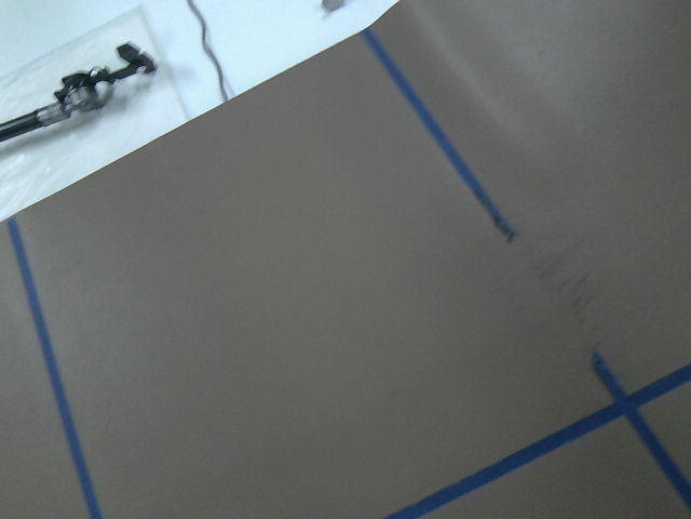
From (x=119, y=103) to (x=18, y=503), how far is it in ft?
1.535

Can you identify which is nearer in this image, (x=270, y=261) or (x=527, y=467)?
(x=527, y=467)

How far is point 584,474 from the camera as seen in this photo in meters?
0.349

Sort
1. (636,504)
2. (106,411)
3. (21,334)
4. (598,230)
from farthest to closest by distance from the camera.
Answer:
1. (21,334)
2. (106,411)
3. (598,230)
4. (636,504)

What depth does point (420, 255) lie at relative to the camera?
0.416 metres

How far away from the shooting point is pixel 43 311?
46.3 cm

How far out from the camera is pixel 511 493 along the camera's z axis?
35.4 cm

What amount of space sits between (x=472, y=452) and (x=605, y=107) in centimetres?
30.4

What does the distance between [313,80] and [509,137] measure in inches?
7.54

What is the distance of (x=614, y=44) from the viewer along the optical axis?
0.440 m

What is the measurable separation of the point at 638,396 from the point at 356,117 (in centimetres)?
32.2

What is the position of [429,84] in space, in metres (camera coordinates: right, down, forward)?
(0.076, -0.162, 0.460)

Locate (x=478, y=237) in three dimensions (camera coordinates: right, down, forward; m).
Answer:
(0.109, -0.021, 0.411)

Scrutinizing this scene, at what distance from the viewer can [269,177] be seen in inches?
18.22

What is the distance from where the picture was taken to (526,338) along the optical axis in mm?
382

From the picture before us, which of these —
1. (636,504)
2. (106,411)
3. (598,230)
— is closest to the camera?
(636,504)

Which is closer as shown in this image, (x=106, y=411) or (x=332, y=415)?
(x=332, y=415)

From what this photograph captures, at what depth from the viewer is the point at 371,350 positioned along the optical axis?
400mm

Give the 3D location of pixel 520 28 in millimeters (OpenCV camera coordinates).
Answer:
(161, -215, 461)

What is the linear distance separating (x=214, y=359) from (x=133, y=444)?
0.095 metres

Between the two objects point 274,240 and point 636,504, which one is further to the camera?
point 274,240

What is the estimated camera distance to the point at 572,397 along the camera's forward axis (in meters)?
0.365

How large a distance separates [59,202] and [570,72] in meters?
0.494
